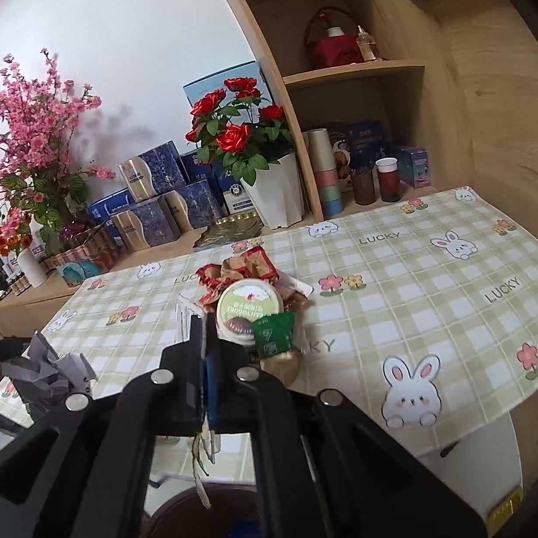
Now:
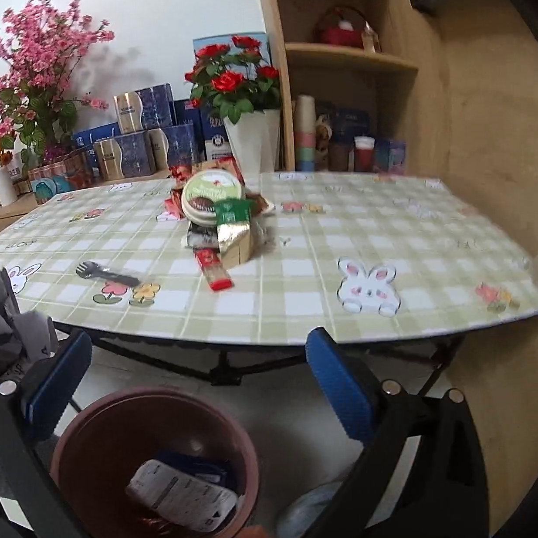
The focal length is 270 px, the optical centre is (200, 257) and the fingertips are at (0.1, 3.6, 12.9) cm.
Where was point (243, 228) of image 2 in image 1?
[286, 357]
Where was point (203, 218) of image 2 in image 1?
[242, 340]
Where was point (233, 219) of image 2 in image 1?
[275, 351]
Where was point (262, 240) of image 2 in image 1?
[306, 354]
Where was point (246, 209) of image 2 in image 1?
[287, 334]
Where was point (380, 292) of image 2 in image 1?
[423, 398]
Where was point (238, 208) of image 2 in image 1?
[278, 334]
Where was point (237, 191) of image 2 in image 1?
[274, 303]
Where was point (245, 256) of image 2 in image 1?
[291, 378]
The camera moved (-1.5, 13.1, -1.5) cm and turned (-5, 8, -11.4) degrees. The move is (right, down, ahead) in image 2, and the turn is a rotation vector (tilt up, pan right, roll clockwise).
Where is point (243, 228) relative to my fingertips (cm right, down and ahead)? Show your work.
Same point in image 1: (286, 357)
Lens distortion: too large to triangulate
Depth by eye ≈ 29.4 cm
Right of the camera = (x - centre x) × depth / focal length = (243 - 200) × 29.4 / 270 = 4.7 cm
Down from the camera = (y - centre y) × depth / focal length = (228 - 257) × 29.4 / 270 = -3.2 cm
From the fingertips = (right, down, depth) - fingertips = (4.7, -3.2, 29.4) - (0.1, 3.6, 12.9) = (4.6, -6.8, 16.5) cm
Between the fingers? no
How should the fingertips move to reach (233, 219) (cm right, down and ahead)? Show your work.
Same point in image 1: (275, 351)
Lens distortion: too large to triangulate
Depth by eye ≈ 30.1 cm
Right of the camera = (x - centre x) × depth / focal length = (233 - 200) × 30.1 / 270 = 3.7 cm
Down from the camera = (y - centre y) × depth / focal length = (219 - 257) × 30.1 / 270 = -4.2 cm
From the fingertips = (right, down, depth) - fingertips = (3.7, -4.2, 30.1) - (0.1, 3.6, 12.9) = (3.6, -7.8, 17.2) cm
Between the fingers? no
